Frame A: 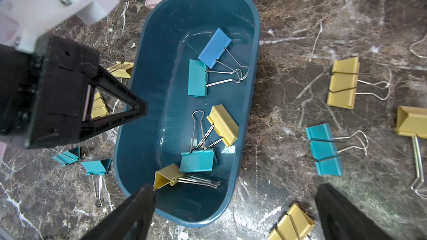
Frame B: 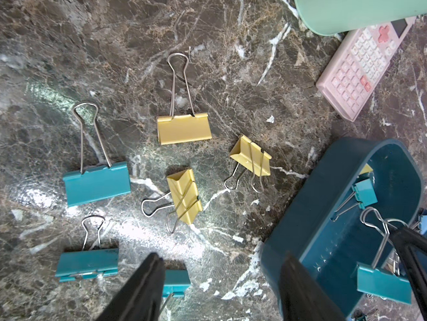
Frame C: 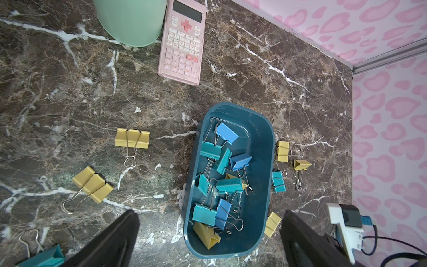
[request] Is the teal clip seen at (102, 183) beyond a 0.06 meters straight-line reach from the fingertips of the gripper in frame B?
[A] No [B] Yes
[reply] B
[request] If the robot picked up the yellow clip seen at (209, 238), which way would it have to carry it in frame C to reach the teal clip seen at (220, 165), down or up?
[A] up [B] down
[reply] A
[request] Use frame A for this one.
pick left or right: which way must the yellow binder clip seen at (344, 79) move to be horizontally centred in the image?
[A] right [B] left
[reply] B
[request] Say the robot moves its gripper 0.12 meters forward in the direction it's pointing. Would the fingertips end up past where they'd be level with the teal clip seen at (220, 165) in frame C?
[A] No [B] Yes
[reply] A
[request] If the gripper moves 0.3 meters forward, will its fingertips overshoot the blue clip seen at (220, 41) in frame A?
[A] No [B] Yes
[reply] B
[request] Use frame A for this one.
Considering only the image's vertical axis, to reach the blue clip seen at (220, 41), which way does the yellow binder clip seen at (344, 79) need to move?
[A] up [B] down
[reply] A
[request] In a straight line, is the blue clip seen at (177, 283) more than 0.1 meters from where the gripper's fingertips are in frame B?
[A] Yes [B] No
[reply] A
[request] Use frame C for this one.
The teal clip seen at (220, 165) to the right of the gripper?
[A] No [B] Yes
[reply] B
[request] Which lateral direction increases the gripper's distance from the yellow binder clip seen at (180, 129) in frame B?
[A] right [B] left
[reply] A
